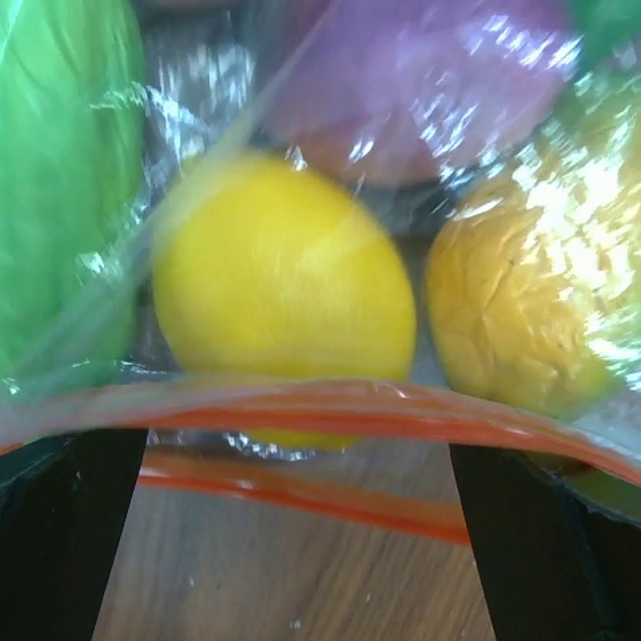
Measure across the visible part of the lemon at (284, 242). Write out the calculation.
Physical size ≈ 5.4 cm
Endpoints: (283, 378), (286, 162)
Apparent size = √((286 - 283)² + (378 - 162)²) = 216 px
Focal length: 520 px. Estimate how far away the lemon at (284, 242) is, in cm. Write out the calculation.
Distance = focal length × physical size / apparent size = 520 × 5.4 / 216 = 13.0 cm
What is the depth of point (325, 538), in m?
0.20
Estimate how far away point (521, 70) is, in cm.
13.3
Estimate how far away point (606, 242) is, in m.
0.13
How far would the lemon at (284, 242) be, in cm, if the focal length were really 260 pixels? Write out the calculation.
Distance = focal length × physical size / apparent size = 260 × 5.4 / 216 = 6.5 cm
